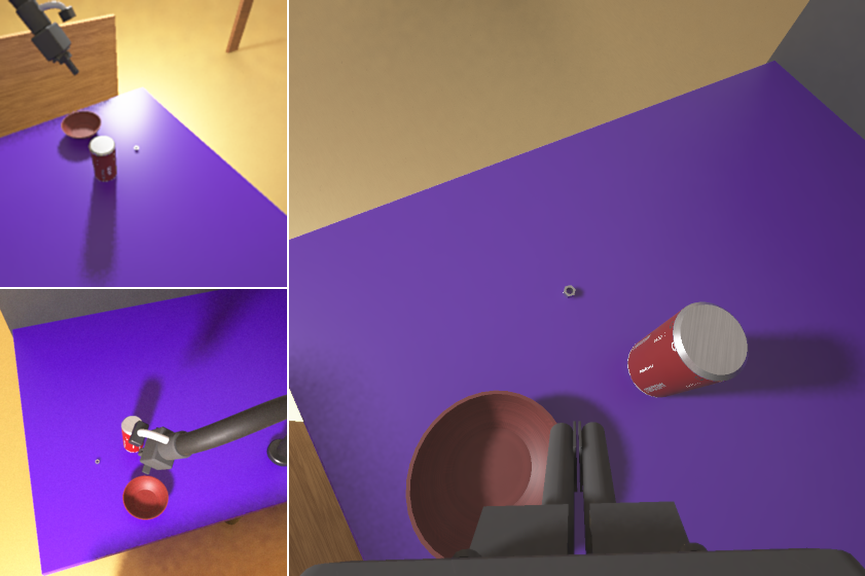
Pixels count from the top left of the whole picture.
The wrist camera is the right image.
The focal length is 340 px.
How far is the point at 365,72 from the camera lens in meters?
1.401

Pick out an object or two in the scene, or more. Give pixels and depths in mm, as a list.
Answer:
- bowl (476, 466): 305 mm
- can (689, 352): 261 mm
- nut (568, 288): 396 mm

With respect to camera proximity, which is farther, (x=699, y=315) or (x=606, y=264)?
(x=606, y=264)

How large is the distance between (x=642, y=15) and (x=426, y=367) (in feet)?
7.935

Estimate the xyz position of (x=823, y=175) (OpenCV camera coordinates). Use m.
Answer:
(0.422, -0.193, 0.576)

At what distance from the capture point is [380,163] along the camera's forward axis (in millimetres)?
1238

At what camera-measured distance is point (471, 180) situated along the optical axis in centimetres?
43.6

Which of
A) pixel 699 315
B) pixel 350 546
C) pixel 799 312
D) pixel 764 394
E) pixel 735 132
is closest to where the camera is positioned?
pixel 699 315

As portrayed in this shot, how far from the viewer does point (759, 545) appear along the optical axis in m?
0.326

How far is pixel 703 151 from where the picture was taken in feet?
1.783

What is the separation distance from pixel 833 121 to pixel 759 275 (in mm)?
433

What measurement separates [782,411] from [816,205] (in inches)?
13.78

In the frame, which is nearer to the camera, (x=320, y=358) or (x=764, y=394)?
(x=320, y=358)

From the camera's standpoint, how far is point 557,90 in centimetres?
158.0

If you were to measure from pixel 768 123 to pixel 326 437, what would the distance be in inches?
30.43

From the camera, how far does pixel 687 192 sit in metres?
0.500

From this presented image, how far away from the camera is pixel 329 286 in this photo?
0.349m

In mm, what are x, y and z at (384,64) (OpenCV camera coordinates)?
(-821, -958, 1441)
